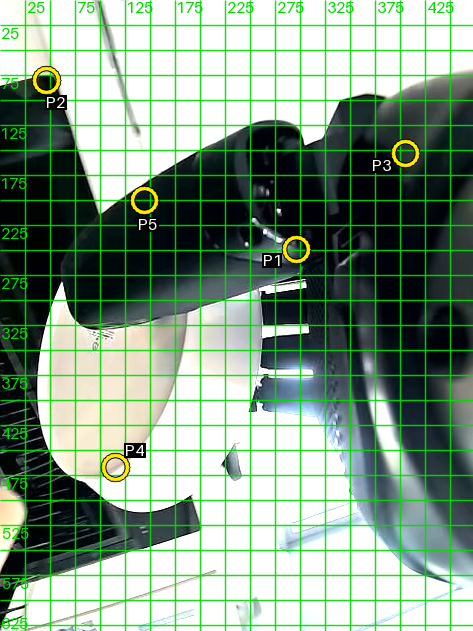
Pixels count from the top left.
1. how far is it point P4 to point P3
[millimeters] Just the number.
128
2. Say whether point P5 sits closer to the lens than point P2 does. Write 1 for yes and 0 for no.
1
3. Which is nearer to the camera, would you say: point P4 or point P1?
point P1
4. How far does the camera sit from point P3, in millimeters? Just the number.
44
